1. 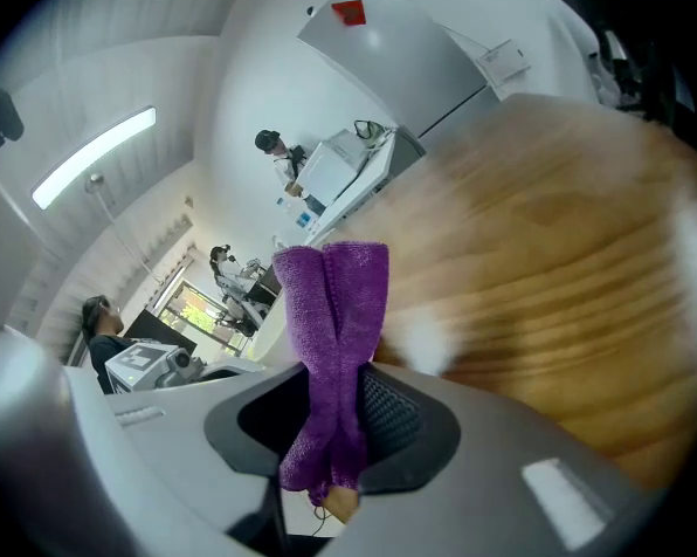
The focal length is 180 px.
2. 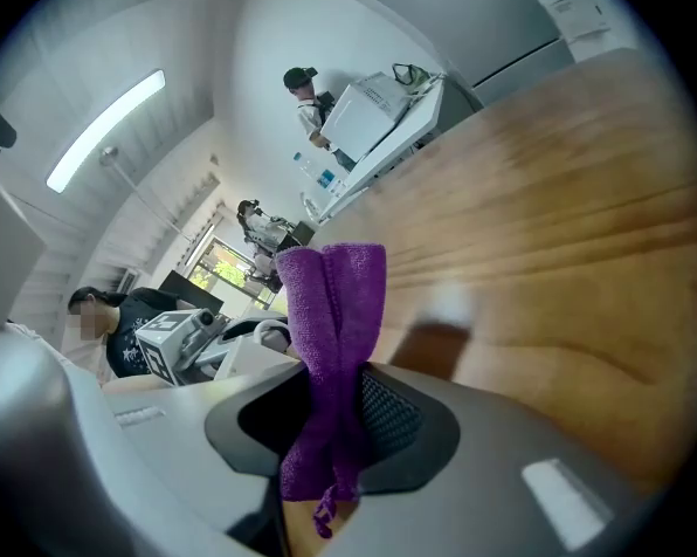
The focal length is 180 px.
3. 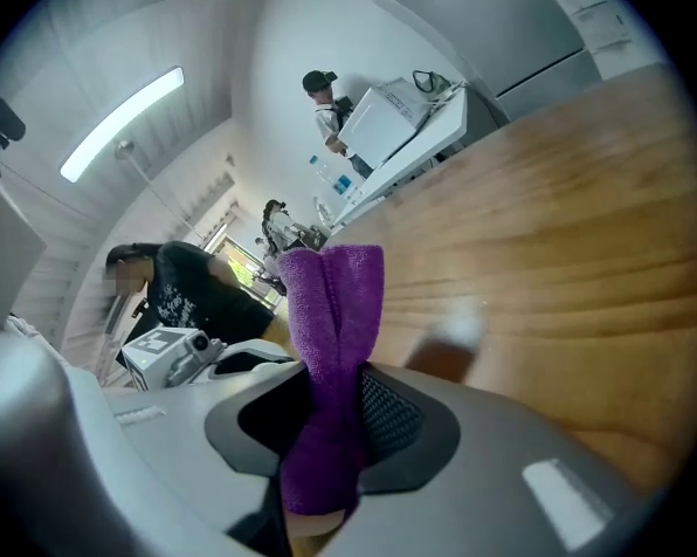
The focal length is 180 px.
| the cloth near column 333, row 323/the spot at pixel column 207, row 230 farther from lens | spot at pixel column 207, row 230 |
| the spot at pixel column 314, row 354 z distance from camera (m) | 0.1 |
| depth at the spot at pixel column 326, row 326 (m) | 0.1 |
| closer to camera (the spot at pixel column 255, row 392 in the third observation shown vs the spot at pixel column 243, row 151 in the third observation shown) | spot at pixel column 255, row 392 in the third observation shown |
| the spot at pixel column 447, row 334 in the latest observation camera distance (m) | 0.1 |
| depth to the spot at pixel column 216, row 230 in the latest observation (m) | 3.9 |
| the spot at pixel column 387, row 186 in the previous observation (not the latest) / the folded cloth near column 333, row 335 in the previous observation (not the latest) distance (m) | 0.4 |
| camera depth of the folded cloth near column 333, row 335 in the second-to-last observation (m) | 0.1 |
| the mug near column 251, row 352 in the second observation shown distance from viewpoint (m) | 0.1 |
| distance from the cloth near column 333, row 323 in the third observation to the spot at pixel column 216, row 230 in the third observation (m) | 5.3 |
